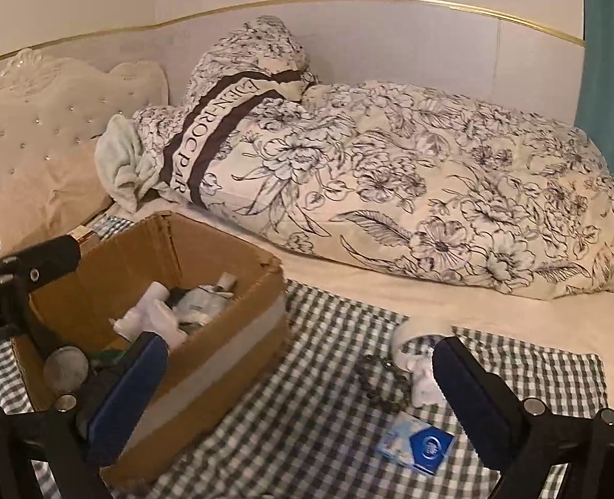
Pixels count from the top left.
Q: In the actual world, the checked cloth at pixel (291, 461) is how far from the blue packet at pixel (416, 448), in centimeters?
A: 13.0
Q: Depth of the blue packet at pixel (416, 448) from the viewer, in centimeters?
A: 27.0
Q: Between point (313, 178) and the checked cloth at pixel (291, 461), which is further from where the shot was taken?
A: point (313, 178)
Q: Say the depth of point (119, 309). I need it in centimeters.
A: 39.7
Q: Which is nearer in depth, point (372, 339) or point (410, 332)?
A: point (410, 332)
Q: What's the distance between point (410, 332) and point (495, 268), in centimeters?
A: 22.7
Q: I'd like the distance from the camera to point (99, 279). I need it in centimeters.
A: 36.1
Q: Need to know the nearer one: point (162, 468) or point (495, 268).
A: point (162, 468)
